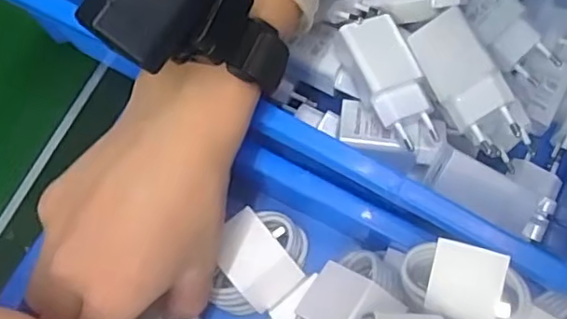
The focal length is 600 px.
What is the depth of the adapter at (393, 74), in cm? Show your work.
Opposite edges: (365, 18), (436, 143)
Real span ≈ 8.4 cm
Span in the image = √((436 - 365)² + (143 - 18)²) = 144 px
Depth = focal length × real span / span in the image = 600 × 8.4 / 144 = 35.0 cm
